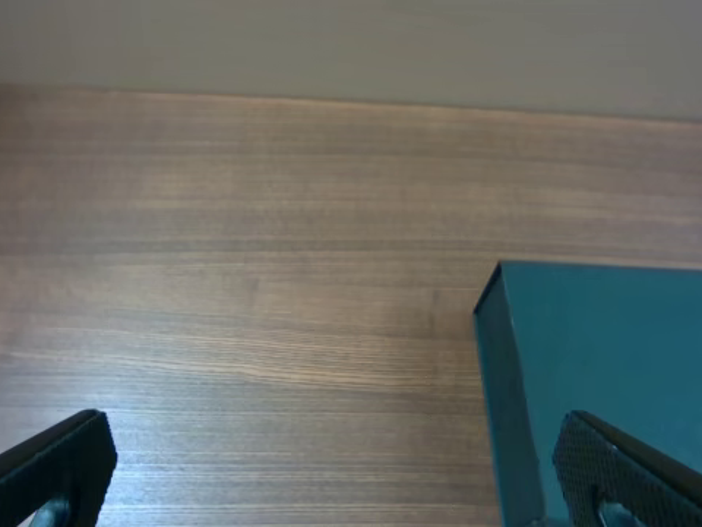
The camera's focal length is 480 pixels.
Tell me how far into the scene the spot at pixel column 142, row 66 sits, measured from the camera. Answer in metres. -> About 0.583 metres.
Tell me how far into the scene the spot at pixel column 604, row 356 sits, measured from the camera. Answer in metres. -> About 0.326 metres.
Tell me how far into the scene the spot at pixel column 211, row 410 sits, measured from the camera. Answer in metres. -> About 0.372 metres.
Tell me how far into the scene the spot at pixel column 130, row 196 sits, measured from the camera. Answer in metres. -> About 0.500 metres.
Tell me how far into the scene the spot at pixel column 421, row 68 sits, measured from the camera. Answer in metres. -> About 0.577 metres.
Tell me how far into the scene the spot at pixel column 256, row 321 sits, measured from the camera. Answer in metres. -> About 0.420 metres.
